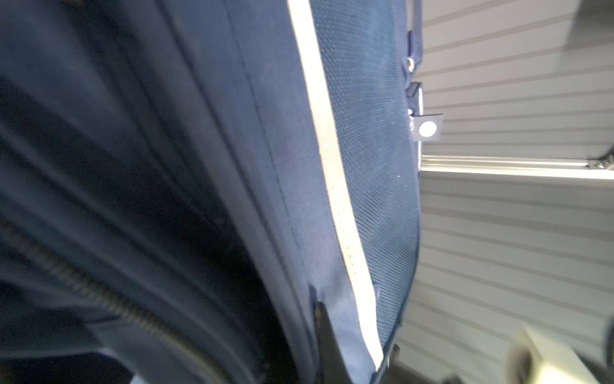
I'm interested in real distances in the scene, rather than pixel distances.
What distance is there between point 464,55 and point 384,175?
50.4 centimetres

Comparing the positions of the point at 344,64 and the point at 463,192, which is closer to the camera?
the point at 344,64

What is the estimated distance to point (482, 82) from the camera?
482 mm

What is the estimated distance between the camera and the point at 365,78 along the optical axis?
9.4 centimetres

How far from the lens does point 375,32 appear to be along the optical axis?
0.097m

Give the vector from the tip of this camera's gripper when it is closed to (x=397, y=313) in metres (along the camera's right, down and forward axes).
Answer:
(0.060, 0.024, 0.047)

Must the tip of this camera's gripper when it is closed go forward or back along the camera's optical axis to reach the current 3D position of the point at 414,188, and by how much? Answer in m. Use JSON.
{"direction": "forward", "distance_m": 0.061}

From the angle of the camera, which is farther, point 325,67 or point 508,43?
point 508,43

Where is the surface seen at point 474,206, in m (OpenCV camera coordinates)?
(0.531, 0.043, 0.683)

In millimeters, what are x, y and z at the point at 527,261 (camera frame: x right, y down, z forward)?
(589, 175, 573)

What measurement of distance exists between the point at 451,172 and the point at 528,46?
0.419m

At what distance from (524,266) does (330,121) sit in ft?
2.571

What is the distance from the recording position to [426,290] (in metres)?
0.669

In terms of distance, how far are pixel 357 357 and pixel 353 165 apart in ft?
0.305

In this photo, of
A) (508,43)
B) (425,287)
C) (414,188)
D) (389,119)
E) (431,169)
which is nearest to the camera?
(389,119)

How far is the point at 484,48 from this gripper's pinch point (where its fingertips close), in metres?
0.572

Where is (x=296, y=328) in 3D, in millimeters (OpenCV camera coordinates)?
(-4, 42, 71)

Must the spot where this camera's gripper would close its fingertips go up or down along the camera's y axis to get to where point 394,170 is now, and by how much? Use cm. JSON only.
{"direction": "up", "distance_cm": 6.3}

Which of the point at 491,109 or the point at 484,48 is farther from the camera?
the point at 491,109

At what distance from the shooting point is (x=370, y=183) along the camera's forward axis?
108 mm

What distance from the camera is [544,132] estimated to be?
537mm

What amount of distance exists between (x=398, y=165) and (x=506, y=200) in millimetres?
744

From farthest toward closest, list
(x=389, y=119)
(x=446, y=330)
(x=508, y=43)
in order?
(x=446, y=330), (x=508, y=43), (x=389, y=119)

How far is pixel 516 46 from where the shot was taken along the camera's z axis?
0.400 meters

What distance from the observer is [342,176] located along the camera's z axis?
0.089 m

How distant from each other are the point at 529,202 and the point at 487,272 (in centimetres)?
22.3

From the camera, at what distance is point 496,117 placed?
54.7 cm
